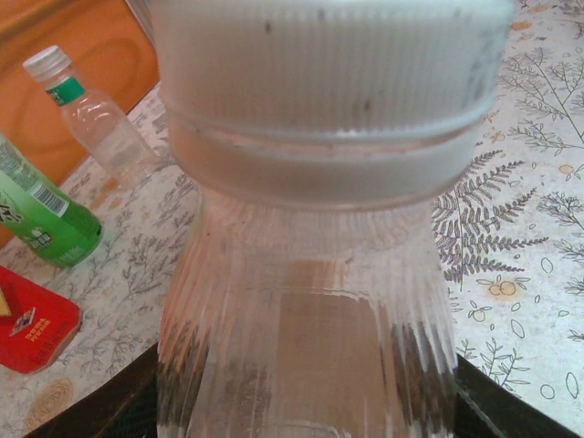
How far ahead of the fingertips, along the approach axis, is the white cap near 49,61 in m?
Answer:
Approx. 0.308 m.
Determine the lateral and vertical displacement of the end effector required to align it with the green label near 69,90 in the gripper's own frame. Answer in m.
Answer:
It's 0.237 m left and 0.028 m up.
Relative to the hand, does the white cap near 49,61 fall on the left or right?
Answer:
I'm going with left.
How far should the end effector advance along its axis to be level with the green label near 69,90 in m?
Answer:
Close to 0.314 m.
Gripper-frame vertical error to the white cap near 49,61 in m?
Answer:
Offset is 0.056 m up.
